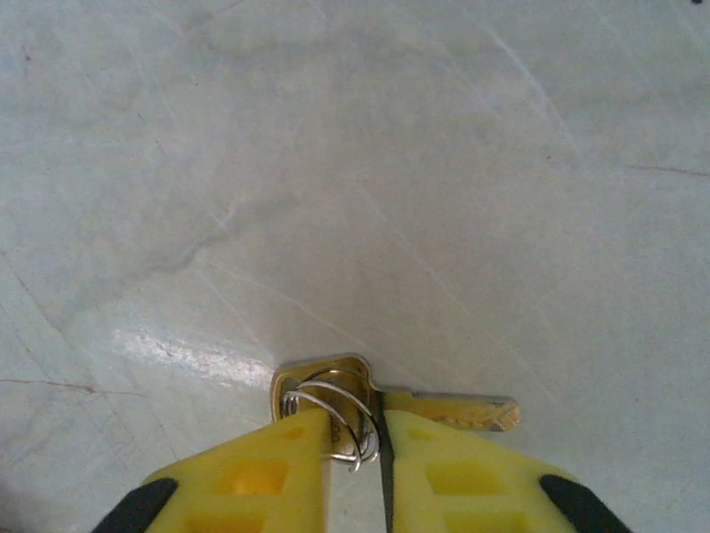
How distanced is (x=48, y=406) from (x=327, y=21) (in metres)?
0.108

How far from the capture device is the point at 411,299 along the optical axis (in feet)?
0.287

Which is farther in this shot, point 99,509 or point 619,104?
point 99,509

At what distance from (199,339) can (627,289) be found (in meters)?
0.088

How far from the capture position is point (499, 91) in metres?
0.075

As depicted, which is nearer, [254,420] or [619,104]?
[619,104]

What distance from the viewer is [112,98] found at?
0.270 ft

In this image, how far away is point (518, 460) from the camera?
0.068 metres

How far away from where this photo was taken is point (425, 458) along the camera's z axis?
2.75 inches

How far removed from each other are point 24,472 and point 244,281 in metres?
0.084

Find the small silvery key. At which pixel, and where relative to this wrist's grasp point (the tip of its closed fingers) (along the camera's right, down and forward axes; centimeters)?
(333,391), offset (-0.5, -0.9, 0.0)

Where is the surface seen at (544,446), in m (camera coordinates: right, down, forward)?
(0.042, 0.039, 0.094)

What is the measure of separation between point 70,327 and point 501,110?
0.333ft

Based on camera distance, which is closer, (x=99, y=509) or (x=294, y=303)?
(x=294, y=303)

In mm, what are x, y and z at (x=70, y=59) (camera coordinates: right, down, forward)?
(-52, -39, 81)

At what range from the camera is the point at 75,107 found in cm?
8.3

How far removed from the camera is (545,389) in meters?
0.090

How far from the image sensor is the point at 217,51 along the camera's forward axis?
78mm
